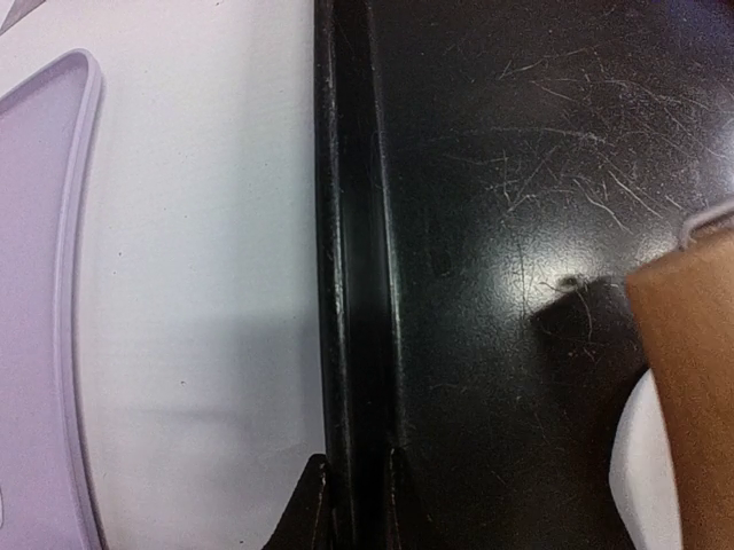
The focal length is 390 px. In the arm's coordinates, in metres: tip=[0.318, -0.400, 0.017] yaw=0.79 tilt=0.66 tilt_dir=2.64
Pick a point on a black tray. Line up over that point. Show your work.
Black tray: at (516, 149)
Where the gripper would land: (354, 470)
Error right in the image ≈ 0.047 m
Error up in the image ≈ 0.089 m
Image right, in the arm's axes = (cos(yaw), sin(yaw)) = (cos(0.79), sin(0.79)) = (0.704, 0.710)
Image up, in the arm's axes = (-sin(yaw), cos(yaw)) = (-0.710, 0.704)
Move = error right * image right + error up * image up = 0.047 * (0.704, 0.710) + 0.089 * (-0.710, 0.704) = (-0.030, 0.096) m
Goal = tip + move = (0.318, -0.400) + (-0.030, 0.096) = (0.288, -0.304) m
Distance to move = sqrt((-0.030)^2 + 0.096^2) = 0.101 m
Lined up to begin with (within 0.02 m)? 0.101 >= 0.02, so no
